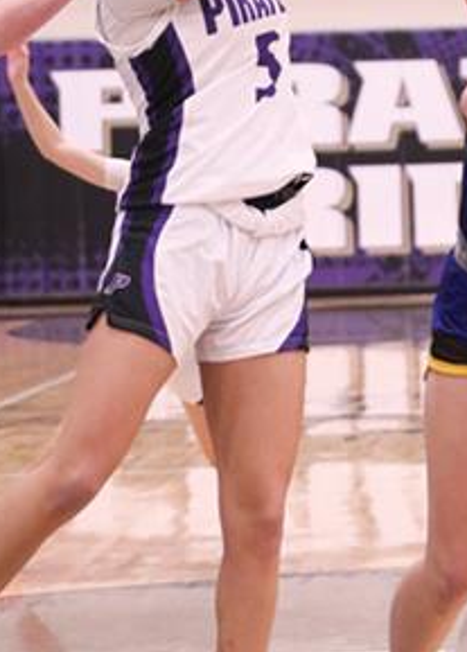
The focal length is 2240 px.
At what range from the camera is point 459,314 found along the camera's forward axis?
176 inches

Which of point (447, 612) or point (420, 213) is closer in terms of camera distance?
point (447, 612)

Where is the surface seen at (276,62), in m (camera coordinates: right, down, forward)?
(0.08, -0.52, 4.43)

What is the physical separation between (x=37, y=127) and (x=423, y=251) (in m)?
10.4

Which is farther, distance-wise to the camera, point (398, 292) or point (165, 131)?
point (398, 292)

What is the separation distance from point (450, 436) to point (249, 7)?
93cm

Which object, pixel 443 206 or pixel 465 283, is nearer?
pixel 465 283

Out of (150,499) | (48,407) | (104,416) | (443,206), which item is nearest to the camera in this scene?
(104,416)

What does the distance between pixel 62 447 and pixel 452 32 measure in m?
12.7

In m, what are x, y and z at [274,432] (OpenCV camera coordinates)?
(0.08, 0.20, 4.34)

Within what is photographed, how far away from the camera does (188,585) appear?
7.18 meters

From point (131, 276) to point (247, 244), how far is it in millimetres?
237

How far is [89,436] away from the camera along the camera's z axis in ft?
13.9

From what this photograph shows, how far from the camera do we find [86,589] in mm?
7142

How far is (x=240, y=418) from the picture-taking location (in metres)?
4.36

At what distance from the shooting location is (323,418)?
425 inches

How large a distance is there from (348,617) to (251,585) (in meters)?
2.27

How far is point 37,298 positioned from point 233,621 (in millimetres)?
12935

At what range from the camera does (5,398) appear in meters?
12.2

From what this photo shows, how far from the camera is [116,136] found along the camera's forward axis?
1684cm

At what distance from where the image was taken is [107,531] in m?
8.18

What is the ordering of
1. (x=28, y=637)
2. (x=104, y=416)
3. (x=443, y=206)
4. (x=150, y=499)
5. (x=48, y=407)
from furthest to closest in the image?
1. (x=443, y=206)
2. (x=48, y=407)
3. (x=150, y=499)
4. (x=28, y=637)
5. (x=104, y=416)

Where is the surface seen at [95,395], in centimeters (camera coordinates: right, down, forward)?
(-26, 13, 426)
